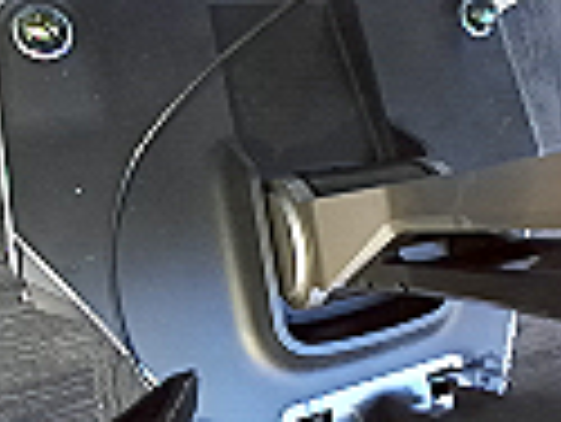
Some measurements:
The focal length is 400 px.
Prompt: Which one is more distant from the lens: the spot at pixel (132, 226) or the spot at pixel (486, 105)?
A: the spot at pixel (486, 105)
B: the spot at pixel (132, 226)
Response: A

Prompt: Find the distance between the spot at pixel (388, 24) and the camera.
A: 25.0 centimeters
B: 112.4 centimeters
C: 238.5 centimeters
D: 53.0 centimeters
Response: D

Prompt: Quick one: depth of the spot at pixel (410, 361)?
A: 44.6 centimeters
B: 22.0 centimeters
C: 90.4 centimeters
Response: A

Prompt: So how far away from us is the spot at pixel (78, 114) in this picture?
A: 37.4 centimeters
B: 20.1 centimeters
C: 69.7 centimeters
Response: A

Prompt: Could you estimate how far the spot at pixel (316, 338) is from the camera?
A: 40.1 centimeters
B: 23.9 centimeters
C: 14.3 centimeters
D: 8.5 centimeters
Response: A

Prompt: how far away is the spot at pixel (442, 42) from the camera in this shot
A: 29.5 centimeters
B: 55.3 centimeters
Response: B

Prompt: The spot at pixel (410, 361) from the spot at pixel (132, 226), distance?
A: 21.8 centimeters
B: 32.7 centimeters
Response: B

